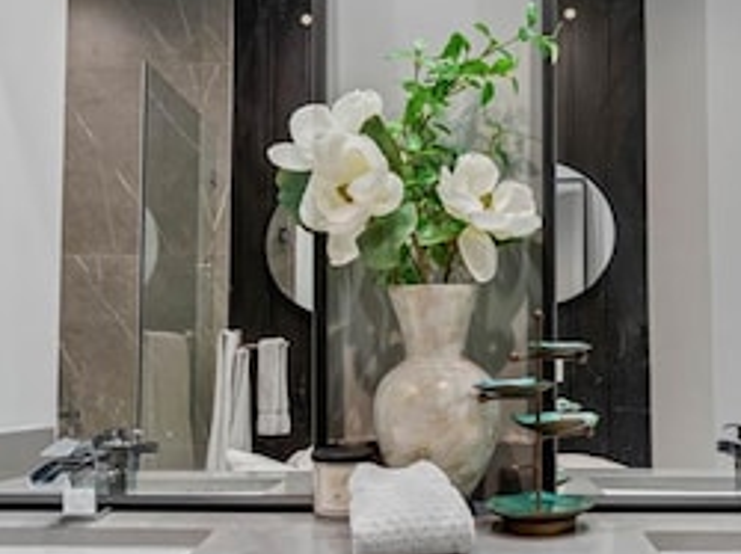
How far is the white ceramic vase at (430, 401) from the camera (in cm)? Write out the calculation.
Edge pixels: (464, 282), (464, 495)
Real size ≈ 28.6 cm
Size in pixels = 495 − 282 = 213 px
Focal length ≈ 1060 px
Distance = focal length × real size / size in pixels = 1060 × 28.6 / 213 = 142.3 cm
